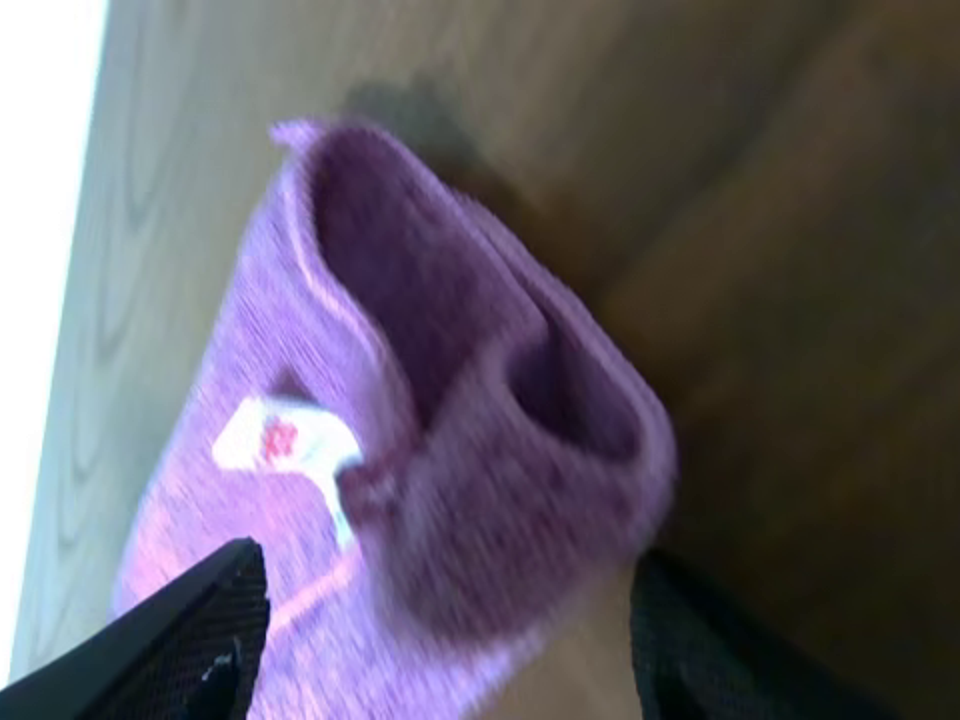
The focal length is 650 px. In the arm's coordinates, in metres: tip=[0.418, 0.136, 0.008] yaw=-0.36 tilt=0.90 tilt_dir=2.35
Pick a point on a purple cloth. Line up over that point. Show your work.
Purple cloth: at (399, 317)
Going straight down, the gripper lands at: (451, 595)
Gap right in the picture ≈ -0.023 m
Gap up in the picture ≈ 0.039 m
Picture right, in the arm's axes = (cos(yaw), sin(yaw)) = (cos(-0.36), sin(-0.36)) = (0.936, -0.352)
Picture up, in the arm's axes = (-sin(yaw), cos(yaw)) = (0.352, 0.936)
Move = gap right · picture right + gap up · picture up = -0.023 · (0.936, -0.352) + 0.039 · (0.352, 0.936) = (-0.008, 0.045) m
New position = tip + move = (0.418, 0.136) + (-0.008, 0.045) = (0.410, 0.181) m
Length of the move = √((-0.008)² + 0.045²) = 0.046 m
Lined up to begin with (within 0.02 m)? 0.046 ≥ 0.02, so no
